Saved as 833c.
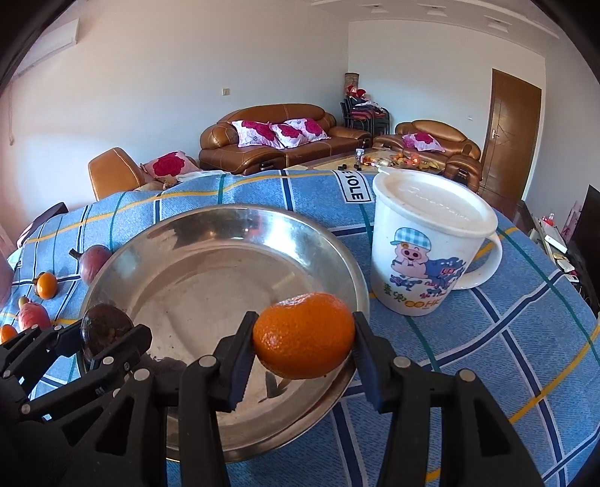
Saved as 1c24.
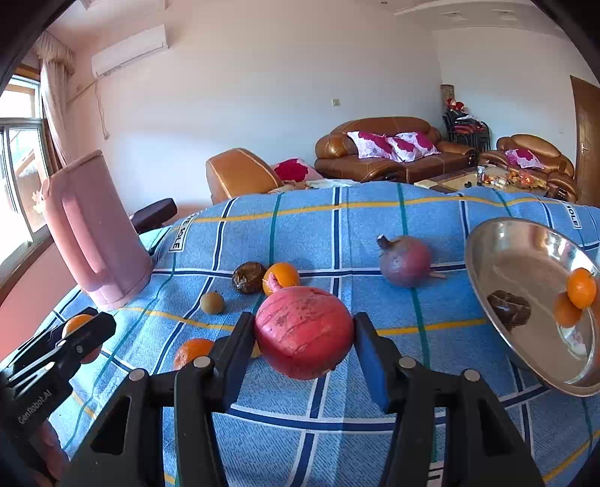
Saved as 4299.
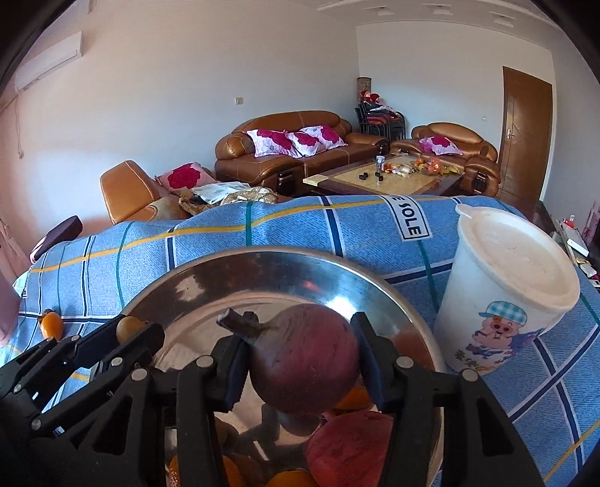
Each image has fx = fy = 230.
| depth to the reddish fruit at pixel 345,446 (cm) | 7.1 |
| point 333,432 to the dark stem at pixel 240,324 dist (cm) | 6.4 |
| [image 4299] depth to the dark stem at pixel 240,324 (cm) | 8.6 |
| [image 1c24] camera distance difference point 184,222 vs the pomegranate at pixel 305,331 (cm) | 23.8 |
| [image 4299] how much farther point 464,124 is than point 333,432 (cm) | 239.1 |
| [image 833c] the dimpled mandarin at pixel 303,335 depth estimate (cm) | 8.8 |
